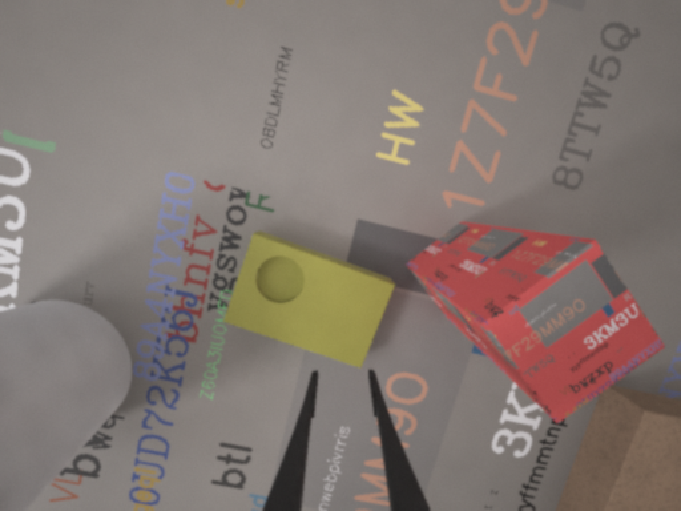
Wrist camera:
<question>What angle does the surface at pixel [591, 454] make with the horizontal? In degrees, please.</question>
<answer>around 90°</answer>
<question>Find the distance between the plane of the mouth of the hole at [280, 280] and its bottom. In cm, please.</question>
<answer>around 0.5 centimetres</answer>
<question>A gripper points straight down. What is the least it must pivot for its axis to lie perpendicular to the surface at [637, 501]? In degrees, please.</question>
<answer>around 0°</answer>
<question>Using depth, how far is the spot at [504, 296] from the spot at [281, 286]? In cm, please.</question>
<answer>around 12.1 centimetres</answer>
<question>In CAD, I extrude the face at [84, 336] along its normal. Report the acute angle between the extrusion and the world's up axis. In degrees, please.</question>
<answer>around 86°</answer>
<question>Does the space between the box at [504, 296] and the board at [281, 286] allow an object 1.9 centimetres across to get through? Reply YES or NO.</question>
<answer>NO</answer>
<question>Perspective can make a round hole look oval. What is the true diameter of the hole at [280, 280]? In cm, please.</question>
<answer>around 2.7 centimetres</answer>
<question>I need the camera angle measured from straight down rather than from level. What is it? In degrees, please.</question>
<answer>around 9°</answer>
